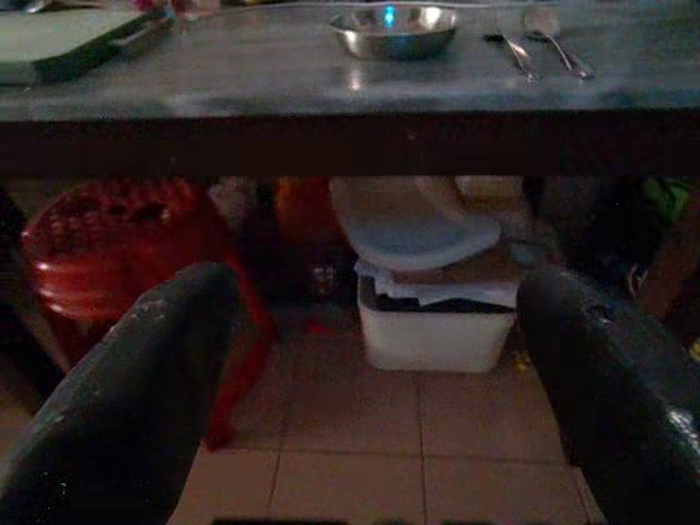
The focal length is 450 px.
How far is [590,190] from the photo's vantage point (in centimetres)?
104.2

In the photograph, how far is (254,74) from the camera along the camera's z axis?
0.41 m

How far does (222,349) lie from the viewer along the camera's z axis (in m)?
0.09

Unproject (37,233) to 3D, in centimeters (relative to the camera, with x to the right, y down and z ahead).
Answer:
(-44.8, -4.1, 63.4)

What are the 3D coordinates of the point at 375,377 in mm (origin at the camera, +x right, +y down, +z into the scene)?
(48, 246, 951)

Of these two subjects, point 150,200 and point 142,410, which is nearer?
point 142,410

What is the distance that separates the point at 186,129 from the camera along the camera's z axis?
0.38 m

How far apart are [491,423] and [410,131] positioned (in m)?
0.69

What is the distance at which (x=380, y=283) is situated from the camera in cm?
82.3

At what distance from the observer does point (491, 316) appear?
0.81 metres

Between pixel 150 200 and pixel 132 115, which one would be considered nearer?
pixel 132 115

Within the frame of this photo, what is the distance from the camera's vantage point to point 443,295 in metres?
0.80

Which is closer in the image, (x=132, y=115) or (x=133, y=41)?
(x=132, y=115)

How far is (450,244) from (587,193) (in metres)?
0.45

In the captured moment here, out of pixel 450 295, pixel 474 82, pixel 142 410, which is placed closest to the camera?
pixel 142 410

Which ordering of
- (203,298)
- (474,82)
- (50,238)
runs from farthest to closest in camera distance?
(50,238) > (474,82) > (203,298)

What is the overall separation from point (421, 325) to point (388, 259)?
5.55 inches

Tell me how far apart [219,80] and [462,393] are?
756mm

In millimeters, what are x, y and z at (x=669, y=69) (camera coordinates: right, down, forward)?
(269, -164, 378)

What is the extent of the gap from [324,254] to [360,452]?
1.390 ft

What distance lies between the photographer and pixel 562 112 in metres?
0.35

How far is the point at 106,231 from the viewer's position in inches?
24.77

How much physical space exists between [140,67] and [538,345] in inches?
18.82
